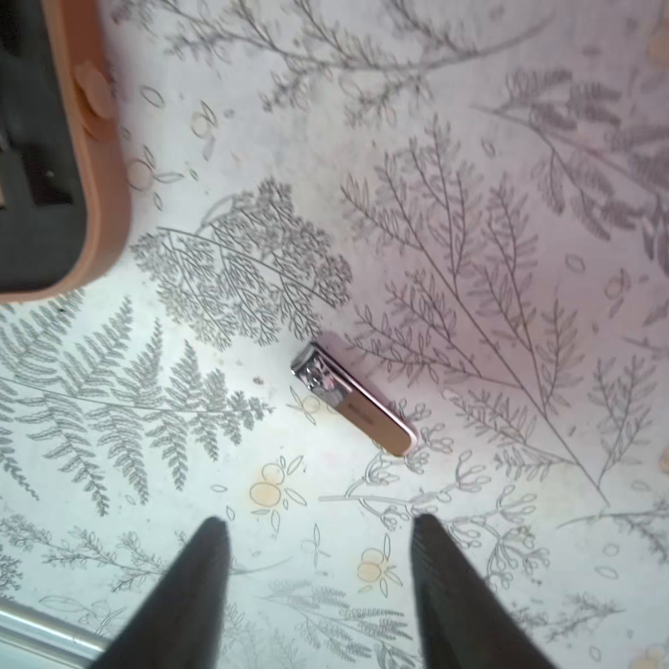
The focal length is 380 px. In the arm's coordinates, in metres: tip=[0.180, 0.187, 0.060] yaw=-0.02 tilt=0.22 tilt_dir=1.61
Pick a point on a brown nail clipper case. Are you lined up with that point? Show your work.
Brown nail clipper case: pixel (17, 252)
Where the gripper would land: (322, 429)
Gap right in the image ≈ -0.098 m
Gap up in the image ≈ 0.065 m
Image right, in the arm's axes = (cos(yaw), sin(yaw)) = (cos(-0.02), sin(-0.02)) = (1.000, -0.020)
Image up, in the arm's axes = (-sin(yaw), cos(yaw)) = (0.020, 1.000)
Move = gap right × image right + gap up × image up = -0.098 × (1.000, -0.020) + 0.065 × (0.020, 1.000) = (-0.097, 0.067) m
New position = tip + move = (0.180, 0.187) + (-0.097, 0.067) = (0.083, 0.254) m
Length of the move = √((-0.097)² + 0.067²) = 0.118 m
Lined up (within 0.02 m)? 0.118 ≥ 0.02, so no
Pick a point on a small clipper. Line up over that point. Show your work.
Small clipper: pixel (314, 365)
Where the gripper would land: (322, 429)
Gap right in the image ≈ -0.004 m
Gap up in the image ≈ 0.029 m
Image right, in the arm's axes = (cos(yaw), sin(yaw)) = (cos(-0.02), sin(-0.02)) = (1.000, -0.020)
Image up, in the arm's axes = (-sin(yaw), cos(yaw)) = (0.020, 1.000)
Move = gap right × image right + gap up × image up = -0.004 × (1.000, -0.020) + 0.029 × (0.020, 1.000) = (-0.003, 0.029) m
New position = tip + move = (0.180, 0.187) + (-0.003, 0.029) = (0.177, 0.216) m
Length of the move = √((-0.003)² + 0.029²) = 0.029 m
Lined up to begin with (within 0.02 m)? 0.029 ≥ 0.02, so no
